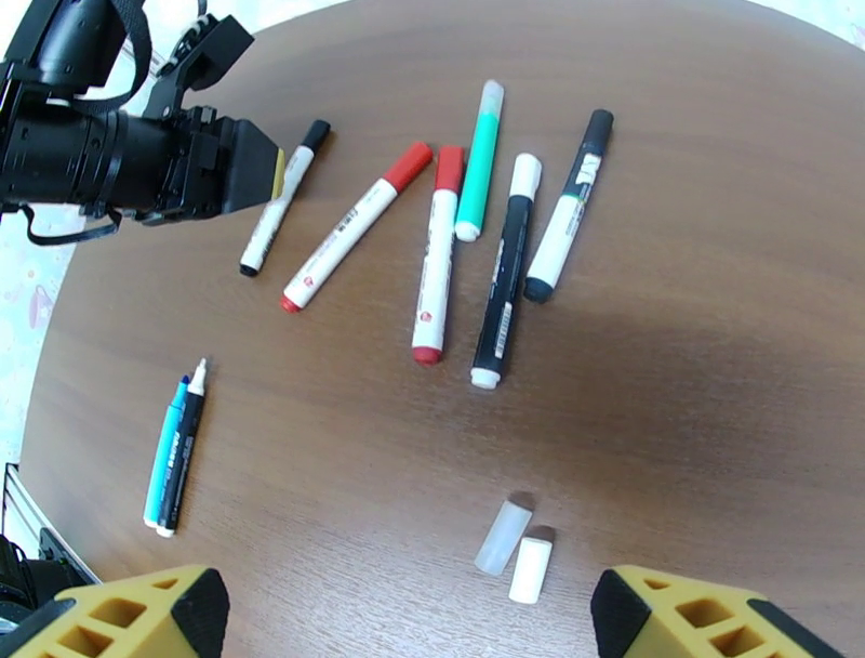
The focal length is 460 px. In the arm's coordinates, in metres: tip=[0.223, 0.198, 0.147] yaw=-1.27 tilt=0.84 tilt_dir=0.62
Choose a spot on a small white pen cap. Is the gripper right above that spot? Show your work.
Small white pen cap: at (511, 522)
Spot straight below the gripper: (516, 541)
Offset right in the picture ≈ -0.001 m
Offset up in the picture ≈ 0.009 m
Picture right, in the arm's axes = (cos(yaw), sin(yaw)) = (cos(-1.27), sin(-1.27)) = (0.296, -0.955)
Picture up, in the arm's axes = (-sin(yaw), cos(yaw)) = (0.955, 0.296)
Move = offset right * picture right + offset up * picture up = -0.001 * (0.296, -0.955) + 0.009 * (0.955, 0.296) = (0.008, 0.004) m
Target = tip + move = (0.223, 0.198) + (0.008, 0.004) = (0.231, 0.202) m
Distance to move = sqrt(0.008^2 + 0.004^2) = 0.009 m
Lined up (within 0.02 m)? 0.009 < 0.02, so yes
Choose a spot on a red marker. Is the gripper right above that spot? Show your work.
Red marker: at (415, 158)
Spot straight below the gripper: (516, 541)
Offset right in the picture ≈ -0.048 m
Offset up in the picture ≈ 0.235 m
Picture right, in the arm's axes = (cos(yaw), sin(yaw)) = (cos(-1.27), sin(-1.27)) = (0.296, -0.955)
Picture up, in the arm's axes = (-sin(yaw), cos(yaw)) = (0.955, 0.296)
Move = offset right * picture right + offset up * picture up = -0.048 * (0.296, -0.955) + 0.235 * (0.955, 0.296) = (0.210, 0.115) m
Target = tip + move = (0.223, 0.198) + (0.210, 0.115) = (0.433, 0.313) m
Distance to move = sqrt(0.210^2 + 0.115^2) = 0.239 m
Lined up (within 0.02 m)? 0.239 >= 0.02, so no
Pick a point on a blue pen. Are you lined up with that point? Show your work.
Blue pen: at (172, 415)
Spot straight below the gripper: (516, 541)
Offset right in the picture ≈ -0.244 m
Offset up in the picture ≈ 0.075 m
Picture right, in the arm's axes = (cos(yaw), sin(yaw)) = (cos(-1.27), sin(-1.27)) = (0.296, -0.955)
Picture up, in the arm's axes = (-sin(yaw), cos(yaw)) = (0.955, 0.296)
Move = offset right * picture right + offset up * picture up = -0.244 * (0.296, -0.955) + 0.075 * (0.955, 0.296) = (-0.001, 0.255) m
Target = tip + move = (0.223, 0.198) + (-0.001, 0.255) = (0.222, 0.453) m
Distance to move = sqrt((-0.001)^2 + 0.255^2) = 0.255 m
Lined up (within 0.02 m)? 0.255 >= 0.02, so no
